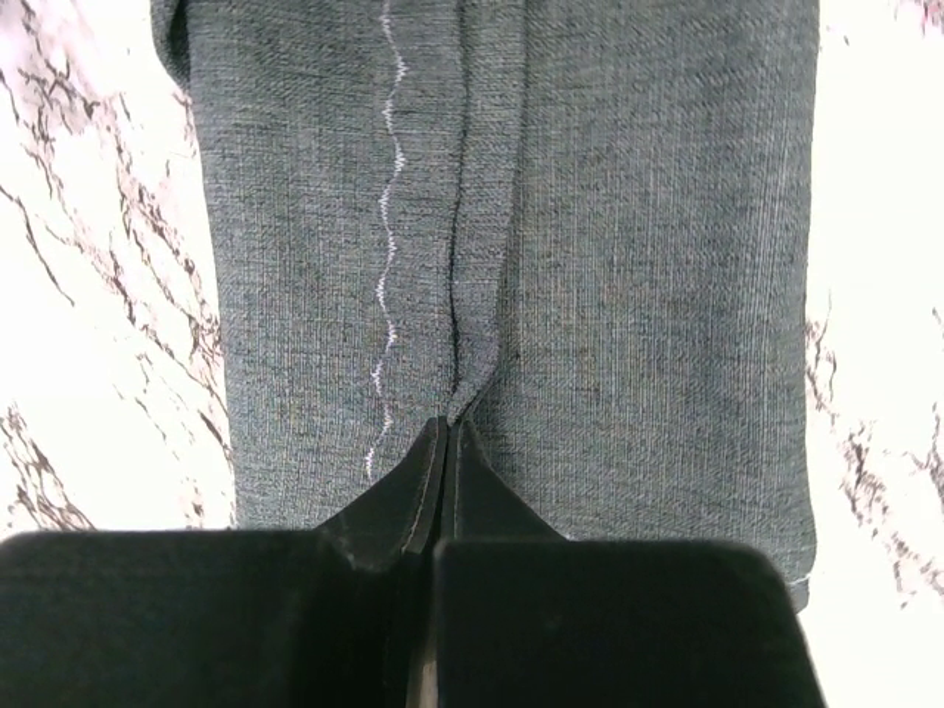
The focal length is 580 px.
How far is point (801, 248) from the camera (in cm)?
13.8
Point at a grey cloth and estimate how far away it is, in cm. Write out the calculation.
Pixel: (578, 173)
Edge pixels: (221, 303), (803, 303)
Apparent span = 803 - 221 = 582 px
Actual span ≈ 15.0 cm
Distance = focal length × actual span / apparent span = 580 × 15.0 / 582 = 14.9 cm
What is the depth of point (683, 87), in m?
0.137
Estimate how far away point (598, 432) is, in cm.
15.3
